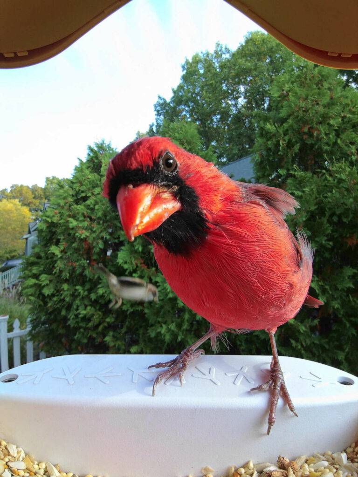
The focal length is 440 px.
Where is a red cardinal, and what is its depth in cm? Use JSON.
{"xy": [213, 244], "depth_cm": 20.3}
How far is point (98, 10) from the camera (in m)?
0.171
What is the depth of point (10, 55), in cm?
17.0
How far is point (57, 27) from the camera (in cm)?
16.7
